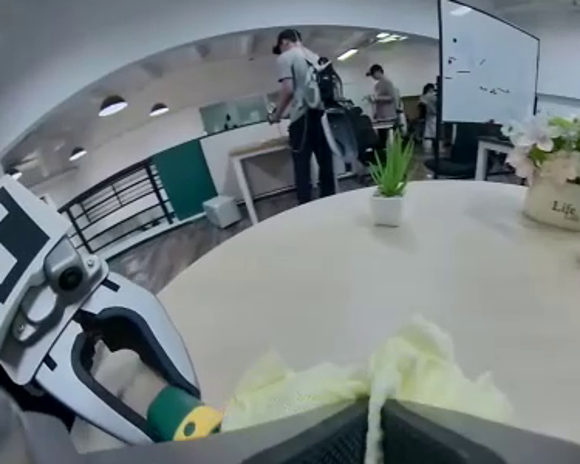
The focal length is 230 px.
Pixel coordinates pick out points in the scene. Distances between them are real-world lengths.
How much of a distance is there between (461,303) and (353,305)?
104 mm

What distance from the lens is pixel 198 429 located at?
0.11 metres

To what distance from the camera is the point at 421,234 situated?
0.975 ft

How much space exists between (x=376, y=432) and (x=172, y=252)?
3081mm

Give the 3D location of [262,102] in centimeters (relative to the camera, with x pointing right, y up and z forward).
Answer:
(-60.2, 234.7, 439.2)

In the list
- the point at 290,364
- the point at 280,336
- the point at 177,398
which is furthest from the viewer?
the point at 280,336

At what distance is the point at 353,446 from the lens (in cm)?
6.6

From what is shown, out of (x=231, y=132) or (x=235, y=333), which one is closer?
(x=235, y=333)

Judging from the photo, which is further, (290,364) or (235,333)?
(235,333)

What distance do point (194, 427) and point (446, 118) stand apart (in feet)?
6.66

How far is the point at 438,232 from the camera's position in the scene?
29.0cm

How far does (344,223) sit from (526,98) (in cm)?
258.3

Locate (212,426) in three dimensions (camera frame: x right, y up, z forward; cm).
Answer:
(-5.8, -11.5, 12.2)

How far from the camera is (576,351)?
74 mm

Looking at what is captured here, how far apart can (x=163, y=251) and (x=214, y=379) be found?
3.17 meters

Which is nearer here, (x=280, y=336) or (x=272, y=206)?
(x=280, y=336)

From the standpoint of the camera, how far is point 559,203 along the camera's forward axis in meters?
0.21

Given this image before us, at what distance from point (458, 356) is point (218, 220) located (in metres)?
3.03

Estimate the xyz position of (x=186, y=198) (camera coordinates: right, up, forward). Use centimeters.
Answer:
(-145.8, 48.7, 348.9)

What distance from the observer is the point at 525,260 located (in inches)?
7.28

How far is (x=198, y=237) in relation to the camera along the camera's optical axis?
298.7cm

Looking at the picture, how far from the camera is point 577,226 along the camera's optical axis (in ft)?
0.64

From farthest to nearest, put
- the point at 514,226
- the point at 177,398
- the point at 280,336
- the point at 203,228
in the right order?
the point at 203,228
the point at 514,226
the point at 280,336
the point at 177,398
